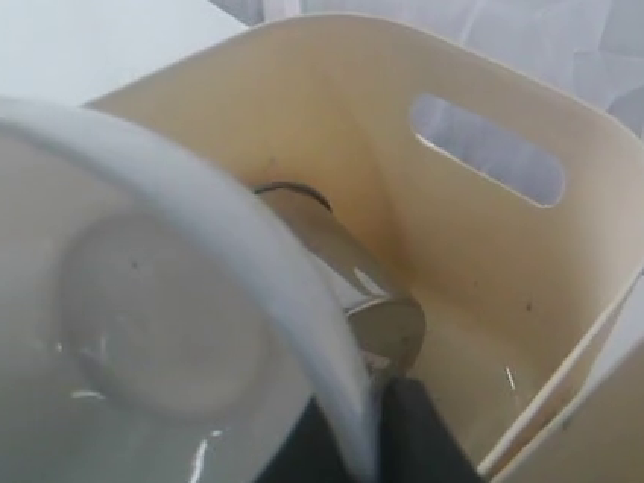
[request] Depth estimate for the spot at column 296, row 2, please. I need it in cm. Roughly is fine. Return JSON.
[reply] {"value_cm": 62}
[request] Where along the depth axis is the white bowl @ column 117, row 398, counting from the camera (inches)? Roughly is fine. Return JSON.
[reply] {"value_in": 7}
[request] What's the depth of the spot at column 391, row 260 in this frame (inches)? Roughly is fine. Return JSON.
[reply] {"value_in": 14}
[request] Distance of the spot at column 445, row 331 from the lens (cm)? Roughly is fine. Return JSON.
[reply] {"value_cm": 34}
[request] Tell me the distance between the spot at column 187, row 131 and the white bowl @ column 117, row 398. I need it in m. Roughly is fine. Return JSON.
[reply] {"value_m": 0.14}
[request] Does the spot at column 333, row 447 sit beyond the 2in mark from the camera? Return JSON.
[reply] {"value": true}
